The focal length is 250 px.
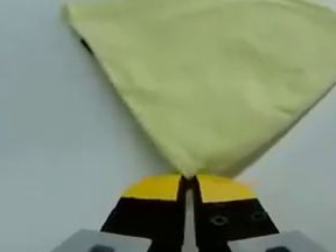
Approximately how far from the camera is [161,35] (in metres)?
0.212

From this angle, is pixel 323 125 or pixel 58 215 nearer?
pixel 58 215

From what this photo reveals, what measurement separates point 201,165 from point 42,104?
12.0cm

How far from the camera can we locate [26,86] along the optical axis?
17.3 centimetres

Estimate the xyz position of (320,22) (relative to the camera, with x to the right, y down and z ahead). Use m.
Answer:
(0.213, -0.134, 0.275)

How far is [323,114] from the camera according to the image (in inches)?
7.60

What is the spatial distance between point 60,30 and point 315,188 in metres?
0.259

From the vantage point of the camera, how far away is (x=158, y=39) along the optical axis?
8.26 inches

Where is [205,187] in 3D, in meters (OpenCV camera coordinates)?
(0.016, 0.028, 0.107)

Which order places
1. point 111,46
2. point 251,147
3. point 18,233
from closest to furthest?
1. point 18,233
2. point 251,147
3. point 111,46

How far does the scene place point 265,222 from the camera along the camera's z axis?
7.9 cm

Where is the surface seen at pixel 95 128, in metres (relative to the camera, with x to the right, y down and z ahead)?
(-0.049, 0.003, 0.163)

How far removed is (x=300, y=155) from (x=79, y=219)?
15.6cm

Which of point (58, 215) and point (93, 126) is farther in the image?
point (93, 126)

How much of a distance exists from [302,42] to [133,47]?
18.5 centimetres

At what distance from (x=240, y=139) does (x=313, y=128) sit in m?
0.077

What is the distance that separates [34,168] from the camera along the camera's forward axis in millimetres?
141

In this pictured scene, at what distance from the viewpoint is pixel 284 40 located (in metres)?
0.231

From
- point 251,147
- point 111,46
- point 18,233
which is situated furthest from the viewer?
point 111,46

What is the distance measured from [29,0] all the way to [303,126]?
1.070 ft

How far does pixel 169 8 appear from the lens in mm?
240

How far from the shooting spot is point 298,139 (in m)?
0.176

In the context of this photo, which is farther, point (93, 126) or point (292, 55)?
point (292, 55)
